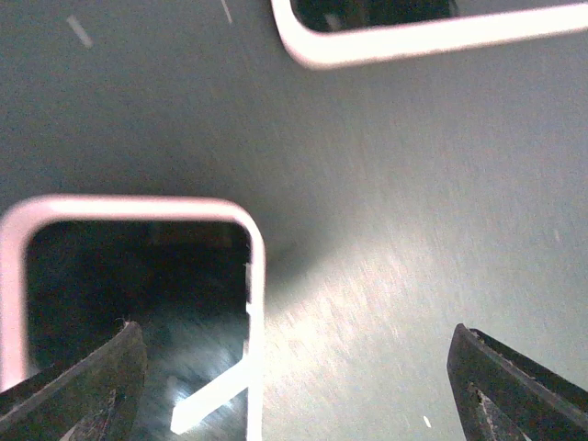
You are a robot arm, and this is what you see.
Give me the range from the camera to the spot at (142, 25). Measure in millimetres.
About 110 millimetres from the camera.

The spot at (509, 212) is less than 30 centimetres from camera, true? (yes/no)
Yes

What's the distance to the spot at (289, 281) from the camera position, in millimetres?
I'd say 134 millimetres.

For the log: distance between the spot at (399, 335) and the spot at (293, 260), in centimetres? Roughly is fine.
Close to 6 centimetres.

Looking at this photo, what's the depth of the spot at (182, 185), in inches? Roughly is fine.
I'd say 5 inches.

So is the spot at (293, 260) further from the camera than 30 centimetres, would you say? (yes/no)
No

